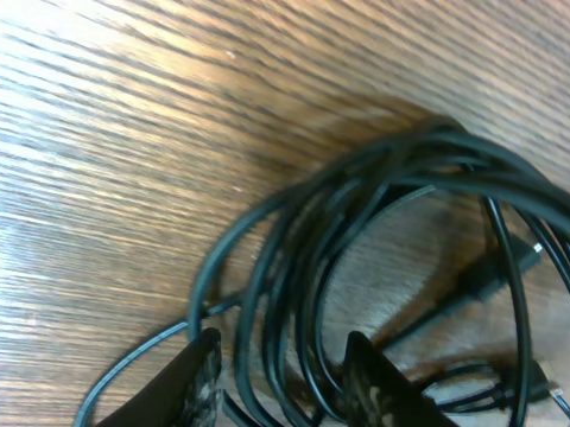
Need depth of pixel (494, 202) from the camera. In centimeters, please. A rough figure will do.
12 centimeters
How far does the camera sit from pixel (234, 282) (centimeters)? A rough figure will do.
11 centimeters
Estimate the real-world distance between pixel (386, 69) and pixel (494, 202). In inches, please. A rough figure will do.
2 inches
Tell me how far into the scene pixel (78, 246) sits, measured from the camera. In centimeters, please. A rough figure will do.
10 centimeters
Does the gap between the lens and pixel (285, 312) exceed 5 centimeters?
yes
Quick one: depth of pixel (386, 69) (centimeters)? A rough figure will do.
10 centimeters
